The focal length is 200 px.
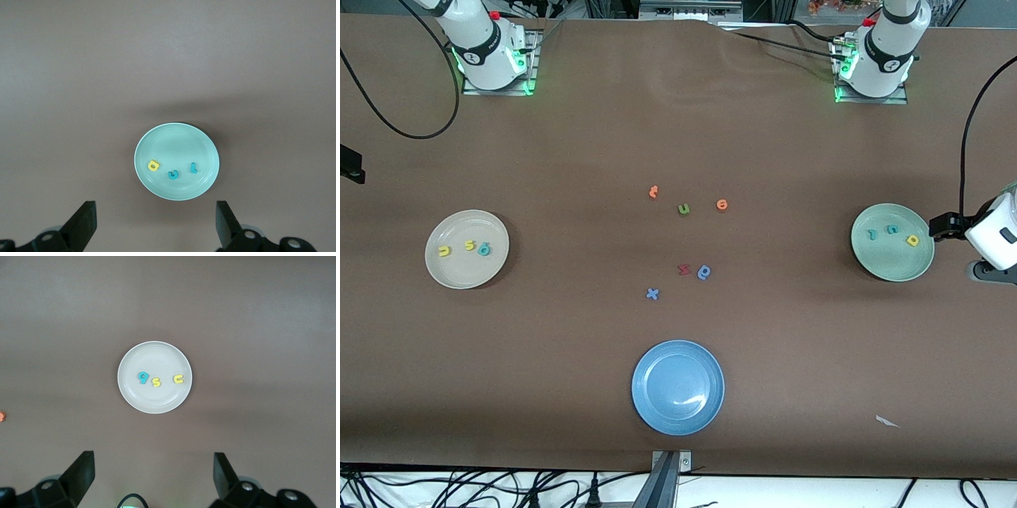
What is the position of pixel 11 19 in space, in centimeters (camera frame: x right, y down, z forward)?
(-34.3, -23.7, 44.1)

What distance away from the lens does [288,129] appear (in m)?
0.446

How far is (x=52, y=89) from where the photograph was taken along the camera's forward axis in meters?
0.475

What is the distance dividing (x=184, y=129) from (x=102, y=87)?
8.21 inches

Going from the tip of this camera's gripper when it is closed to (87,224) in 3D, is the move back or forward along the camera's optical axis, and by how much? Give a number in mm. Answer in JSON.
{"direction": "back", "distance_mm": 29}

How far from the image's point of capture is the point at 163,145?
1.589 feet

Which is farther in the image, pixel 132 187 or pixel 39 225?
pixel 39 225

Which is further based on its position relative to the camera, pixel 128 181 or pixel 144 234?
pixel 144 234

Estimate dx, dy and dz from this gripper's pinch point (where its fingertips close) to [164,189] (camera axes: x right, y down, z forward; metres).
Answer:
(-0.001, 0.089, 0.341)

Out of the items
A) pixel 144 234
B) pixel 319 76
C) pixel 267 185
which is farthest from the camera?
pixel 144 234

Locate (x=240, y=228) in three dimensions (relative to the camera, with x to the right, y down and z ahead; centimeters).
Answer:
(4.0, 5.7, 11.5)

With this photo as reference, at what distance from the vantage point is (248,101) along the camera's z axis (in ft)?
1.441

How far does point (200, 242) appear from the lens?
55.5 cm

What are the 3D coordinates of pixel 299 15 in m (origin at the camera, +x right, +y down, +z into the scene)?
(0.248, -0.216, 0.385)

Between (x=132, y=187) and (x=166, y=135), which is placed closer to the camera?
(x=166, y=135)

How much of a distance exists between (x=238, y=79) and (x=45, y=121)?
0.466 metres

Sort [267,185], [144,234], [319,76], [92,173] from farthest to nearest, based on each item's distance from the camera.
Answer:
[144,234] > [92,173] > [267,185] > [319,76]

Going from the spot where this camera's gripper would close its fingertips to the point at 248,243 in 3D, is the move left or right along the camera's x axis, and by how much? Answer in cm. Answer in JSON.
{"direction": "right", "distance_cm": 4.8}

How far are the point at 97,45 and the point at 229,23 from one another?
0.281 m

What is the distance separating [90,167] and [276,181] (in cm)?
46.0

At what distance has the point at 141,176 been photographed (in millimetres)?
489

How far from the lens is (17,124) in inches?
20.07

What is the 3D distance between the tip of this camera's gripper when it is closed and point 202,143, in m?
0.318

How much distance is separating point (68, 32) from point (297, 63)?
486 mm

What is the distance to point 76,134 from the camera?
50.1cm

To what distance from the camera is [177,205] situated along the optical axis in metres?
0.529

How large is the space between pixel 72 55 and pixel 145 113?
20.6 cm
